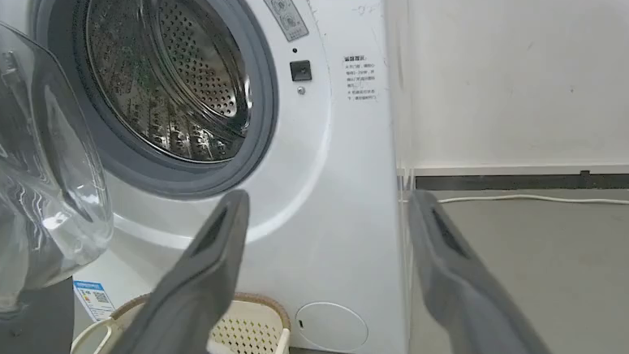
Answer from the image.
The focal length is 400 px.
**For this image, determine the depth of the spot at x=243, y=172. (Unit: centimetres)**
About 52.1 cm

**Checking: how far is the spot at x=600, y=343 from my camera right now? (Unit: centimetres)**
About 60.8 cm

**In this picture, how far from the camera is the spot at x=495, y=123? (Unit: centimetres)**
About 91.9 cm

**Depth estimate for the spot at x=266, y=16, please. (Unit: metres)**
About 0.415 m

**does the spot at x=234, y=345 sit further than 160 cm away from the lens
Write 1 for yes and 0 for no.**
0

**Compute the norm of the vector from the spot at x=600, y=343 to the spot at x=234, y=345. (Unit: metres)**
About 0.583 m

